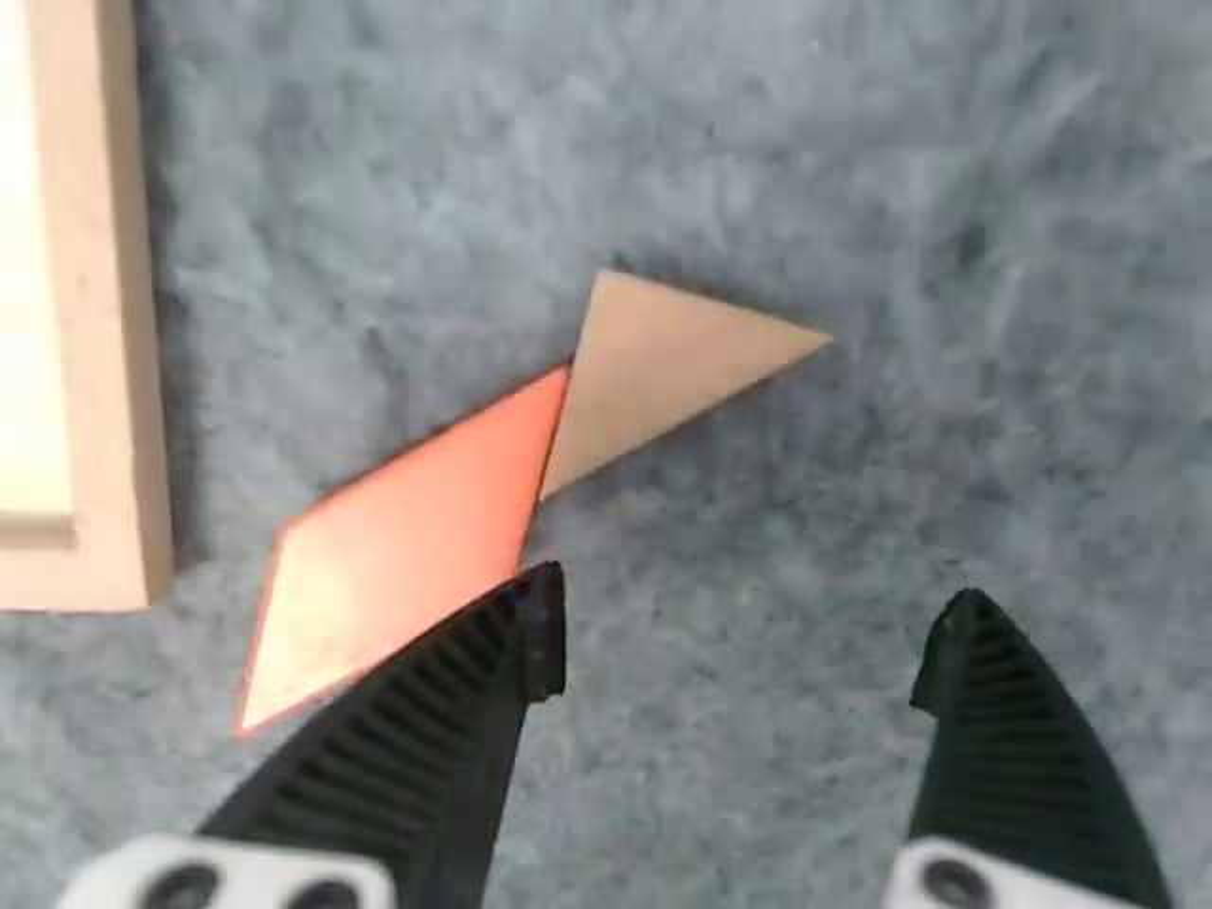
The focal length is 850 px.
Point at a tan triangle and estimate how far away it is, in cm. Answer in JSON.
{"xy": [663, 379], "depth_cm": 12.2}
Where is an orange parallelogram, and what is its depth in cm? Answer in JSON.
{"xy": [400, 550], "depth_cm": 12.6}
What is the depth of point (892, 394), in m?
0.131
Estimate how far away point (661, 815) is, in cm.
14.4
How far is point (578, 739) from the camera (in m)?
0.141
